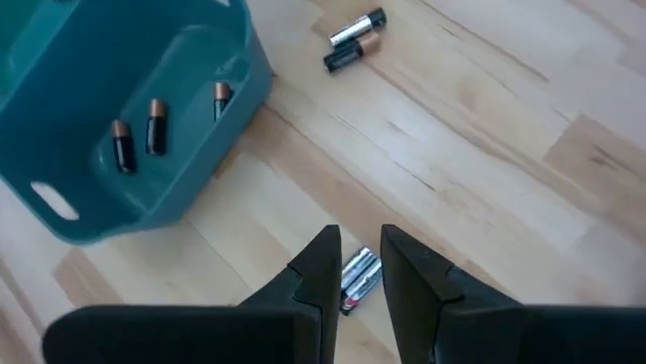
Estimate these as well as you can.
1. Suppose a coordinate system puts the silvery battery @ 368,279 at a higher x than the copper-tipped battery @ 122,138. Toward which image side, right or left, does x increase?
right
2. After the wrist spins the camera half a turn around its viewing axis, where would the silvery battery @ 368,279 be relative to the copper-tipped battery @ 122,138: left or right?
left
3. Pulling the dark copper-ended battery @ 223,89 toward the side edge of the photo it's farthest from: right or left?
right
